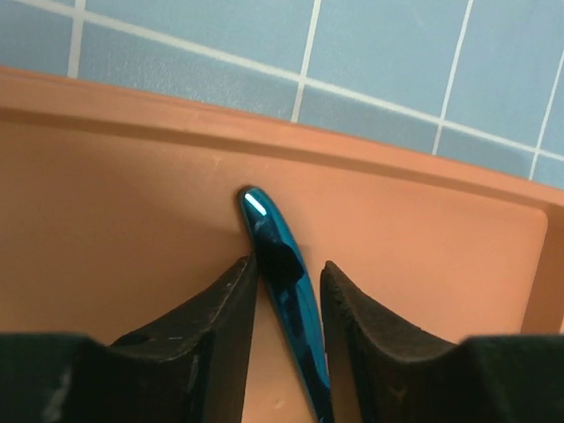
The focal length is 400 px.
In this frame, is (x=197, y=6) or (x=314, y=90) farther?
(x=314, y=90)

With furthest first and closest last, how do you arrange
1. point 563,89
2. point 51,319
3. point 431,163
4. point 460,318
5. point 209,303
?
point 563,89 → point 460,318 → point 431,163 → point 51,319 → point 209,303

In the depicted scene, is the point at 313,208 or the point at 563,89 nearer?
the point at 313,208

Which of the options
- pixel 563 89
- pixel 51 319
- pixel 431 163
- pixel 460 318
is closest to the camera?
pixel 51 319

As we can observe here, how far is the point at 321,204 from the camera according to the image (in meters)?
0.158

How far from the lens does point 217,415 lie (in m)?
0.073

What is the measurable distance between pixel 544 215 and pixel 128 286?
0.216m

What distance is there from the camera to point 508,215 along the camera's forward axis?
0.672 feet

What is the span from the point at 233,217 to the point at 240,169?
18mm

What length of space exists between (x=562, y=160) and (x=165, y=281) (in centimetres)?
24.9

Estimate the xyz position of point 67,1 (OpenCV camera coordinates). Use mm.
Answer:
(-67, -65, 123)

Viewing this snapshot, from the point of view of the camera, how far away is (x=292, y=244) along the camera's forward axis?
149 mm

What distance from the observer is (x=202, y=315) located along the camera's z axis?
8.9 centimetres

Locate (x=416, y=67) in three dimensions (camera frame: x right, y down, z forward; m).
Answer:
(0.063, -0.067, 0.183)

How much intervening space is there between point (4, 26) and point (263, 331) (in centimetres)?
13.4

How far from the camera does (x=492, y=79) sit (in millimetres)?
204

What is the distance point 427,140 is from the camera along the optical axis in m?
0.195

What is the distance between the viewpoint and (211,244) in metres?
0.143

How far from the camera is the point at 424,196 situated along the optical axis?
0.179m

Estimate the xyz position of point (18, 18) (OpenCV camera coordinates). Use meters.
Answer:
(-0.079, -0.058, 0.119)

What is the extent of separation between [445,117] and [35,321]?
19.4 centimetres

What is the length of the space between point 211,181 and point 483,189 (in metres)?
0.120

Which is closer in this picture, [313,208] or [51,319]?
[51,319]
